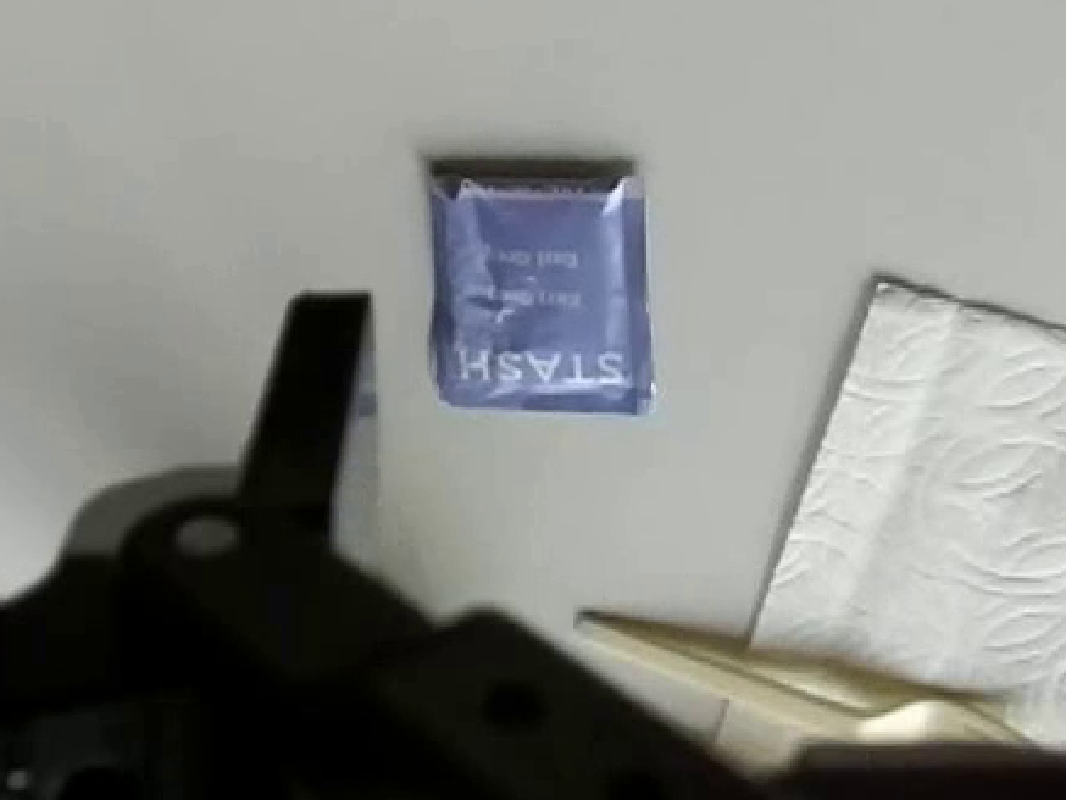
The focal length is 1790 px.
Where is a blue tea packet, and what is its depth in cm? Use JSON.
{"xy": [540, 296], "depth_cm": 50.0}
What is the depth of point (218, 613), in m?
0.108
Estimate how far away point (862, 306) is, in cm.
48.6
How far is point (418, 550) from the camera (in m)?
0.552
